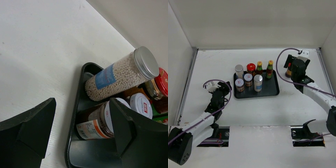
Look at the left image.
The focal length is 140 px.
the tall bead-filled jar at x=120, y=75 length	15.4 centimetres
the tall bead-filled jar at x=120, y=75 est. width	5.7 centimetres
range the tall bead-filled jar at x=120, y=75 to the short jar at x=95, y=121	9.2 centimetres
